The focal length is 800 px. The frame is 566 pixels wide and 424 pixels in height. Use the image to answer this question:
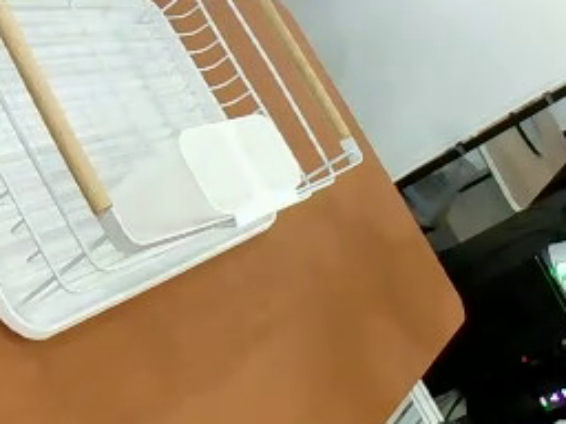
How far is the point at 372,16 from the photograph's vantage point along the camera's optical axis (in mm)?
1790

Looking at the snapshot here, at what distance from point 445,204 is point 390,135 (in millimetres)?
1165

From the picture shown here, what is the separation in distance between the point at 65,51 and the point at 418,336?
0.61 metres

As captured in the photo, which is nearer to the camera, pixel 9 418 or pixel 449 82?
pixel 9 418

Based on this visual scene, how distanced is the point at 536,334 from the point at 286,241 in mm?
1415

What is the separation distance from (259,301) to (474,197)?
220.7 centimetres

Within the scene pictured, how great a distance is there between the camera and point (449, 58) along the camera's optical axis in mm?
1745

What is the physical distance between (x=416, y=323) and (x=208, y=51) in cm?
46.3

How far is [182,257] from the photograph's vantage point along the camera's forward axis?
0.74 meters

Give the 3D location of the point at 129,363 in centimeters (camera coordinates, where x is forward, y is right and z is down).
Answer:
(64.5, -12.6, 12.5)

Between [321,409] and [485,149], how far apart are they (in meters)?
1.30

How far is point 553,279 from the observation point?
202.3 centimetres

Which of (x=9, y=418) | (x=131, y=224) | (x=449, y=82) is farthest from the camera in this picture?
(x=449, y=82)

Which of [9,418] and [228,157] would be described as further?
[228,157]

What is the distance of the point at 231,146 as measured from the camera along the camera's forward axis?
0.65 meters

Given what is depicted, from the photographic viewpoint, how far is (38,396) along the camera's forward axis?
56.1 cm

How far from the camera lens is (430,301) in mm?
1161

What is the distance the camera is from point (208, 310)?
75.6 centimetres

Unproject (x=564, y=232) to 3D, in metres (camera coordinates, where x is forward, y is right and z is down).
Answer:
(2.238, 0.821, 0.058)

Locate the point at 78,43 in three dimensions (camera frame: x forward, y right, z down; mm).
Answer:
(788, -207, -173)

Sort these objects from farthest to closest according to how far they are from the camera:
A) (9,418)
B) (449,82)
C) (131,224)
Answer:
(449,82)
(131,224)
(9,418)

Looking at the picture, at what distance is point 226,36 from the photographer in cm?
105.3
